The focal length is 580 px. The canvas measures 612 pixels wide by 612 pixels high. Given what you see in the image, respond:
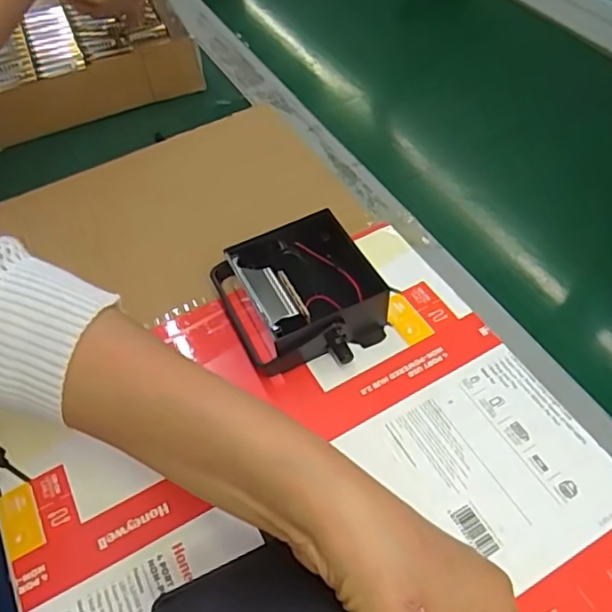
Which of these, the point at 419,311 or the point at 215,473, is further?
the point at 419,311

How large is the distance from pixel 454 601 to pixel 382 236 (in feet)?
0.921

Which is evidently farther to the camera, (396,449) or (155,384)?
(396,449)

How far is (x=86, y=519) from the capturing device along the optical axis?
0.333 metres

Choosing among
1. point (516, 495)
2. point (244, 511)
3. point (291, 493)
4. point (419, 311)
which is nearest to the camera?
point (291, 493)

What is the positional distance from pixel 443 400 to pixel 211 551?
0.160 metres

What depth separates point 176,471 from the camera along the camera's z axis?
26.4 centimetres

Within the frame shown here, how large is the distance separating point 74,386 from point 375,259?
244 millimetres

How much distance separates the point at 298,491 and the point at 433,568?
2.42 inches

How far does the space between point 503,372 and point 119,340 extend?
23.5 cm

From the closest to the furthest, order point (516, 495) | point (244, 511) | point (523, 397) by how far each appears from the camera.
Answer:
point (244, 511)
point (516, 495)
point (523, 397)

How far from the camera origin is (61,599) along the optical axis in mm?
307

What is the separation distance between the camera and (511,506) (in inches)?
12.62

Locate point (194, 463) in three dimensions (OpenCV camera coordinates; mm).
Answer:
(-48, 69, 255)

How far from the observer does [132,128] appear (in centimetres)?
58.0

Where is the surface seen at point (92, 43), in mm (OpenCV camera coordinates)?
(-240, -296, 655)

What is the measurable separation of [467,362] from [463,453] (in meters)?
0.061

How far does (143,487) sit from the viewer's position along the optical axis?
341mm

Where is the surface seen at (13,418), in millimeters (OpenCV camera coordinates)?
(-183, 70, 368)

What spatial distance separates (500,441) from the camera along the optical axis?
0.344 metres

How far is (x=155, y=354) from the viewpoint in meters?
0.263

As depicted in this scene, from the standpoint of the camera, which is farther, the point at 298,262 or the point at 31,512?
the point at 298,262

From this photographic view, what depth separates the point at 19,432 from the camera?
0.365 m
